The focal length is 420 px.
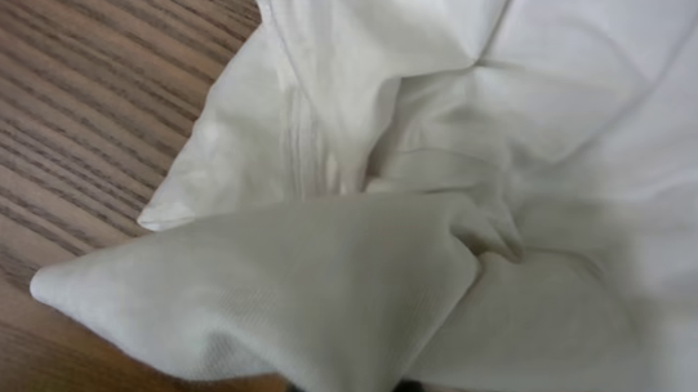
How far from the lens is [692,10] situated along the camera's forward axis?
0.444ft

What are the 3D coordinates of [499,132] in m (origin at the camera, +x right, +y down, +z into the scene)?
(0.054, -0.023, 0.149)

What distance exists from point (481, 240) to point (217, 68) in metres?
0.112

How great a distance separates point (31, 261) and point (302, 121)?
0.121 m

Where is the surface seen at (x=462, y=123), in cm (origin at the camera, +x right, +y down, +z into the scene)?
(4.0, -2.6, 14.8)

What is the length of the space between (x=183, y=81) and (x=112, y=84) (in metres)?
0.025

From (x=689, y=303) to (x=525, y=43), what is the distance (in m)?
0.136

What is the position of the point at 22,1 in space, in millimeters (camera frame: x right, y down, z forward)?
(-107, -64, 138)

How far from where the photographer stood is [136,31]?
0.464ft

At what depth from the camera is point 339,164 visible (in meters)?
0.144

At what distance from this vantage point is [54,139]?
0.151 m

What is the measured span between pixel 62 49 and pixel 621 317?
0.236 metres

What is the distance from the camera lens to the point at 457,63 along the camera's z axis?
12.9cm

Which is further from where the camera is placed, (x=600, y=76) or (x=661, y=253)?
(x=661, y=253)

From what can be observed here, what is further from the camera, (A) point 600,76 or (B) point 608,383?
(B) point 608,383

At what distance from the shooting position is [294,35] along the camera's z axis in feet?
0.417

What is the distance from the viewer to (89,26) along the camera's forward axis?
0.141m

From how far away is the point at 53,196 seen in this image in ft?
0.517

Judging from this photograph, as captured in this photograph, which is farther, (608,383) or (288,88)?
(608,383)

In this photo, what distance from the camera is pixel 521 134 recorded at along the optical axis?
0.488 ft

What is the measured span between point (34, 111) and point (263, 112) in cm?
8.2
